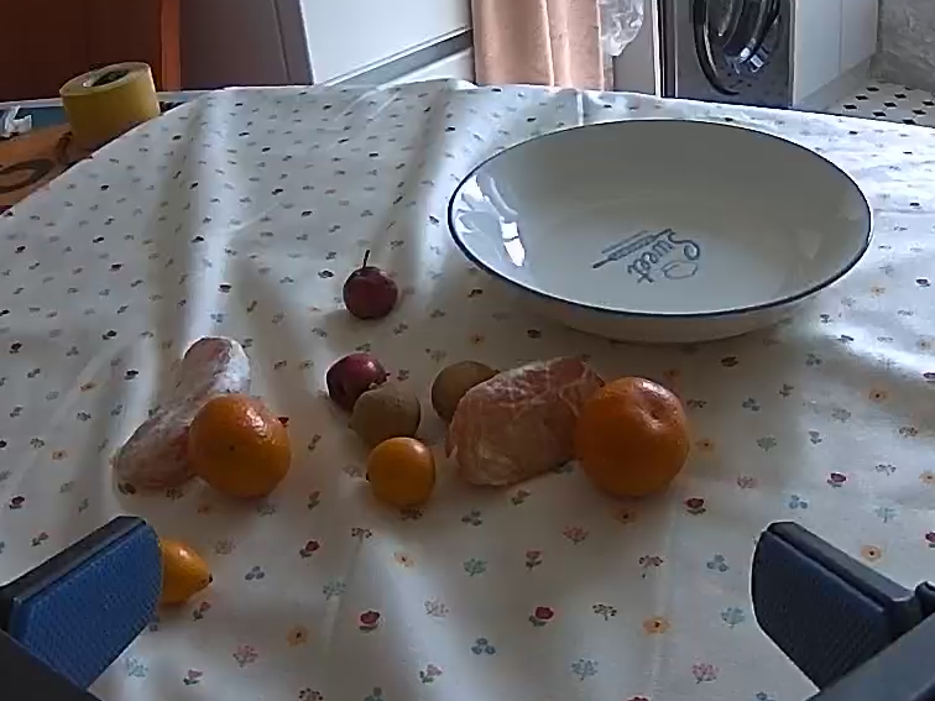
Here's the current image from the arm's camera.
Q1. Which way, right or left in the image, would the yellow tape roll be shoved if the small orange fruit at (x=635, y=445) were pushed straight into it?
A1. left

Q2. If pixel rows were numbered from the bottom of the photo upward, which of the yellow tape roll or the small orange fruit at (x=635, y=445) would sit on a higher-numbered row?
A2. the yellow tape roll

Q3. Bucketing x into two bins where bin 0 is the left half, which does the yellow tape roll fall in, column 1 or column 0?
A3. column 0

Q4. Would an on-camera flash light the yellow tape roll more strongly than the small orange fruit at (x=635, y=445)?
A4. no

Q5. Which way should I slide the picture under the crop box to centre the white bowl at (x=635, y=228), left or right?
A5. left

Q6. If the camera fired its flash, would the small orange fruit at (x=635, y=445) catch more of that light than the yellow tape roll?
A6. yes

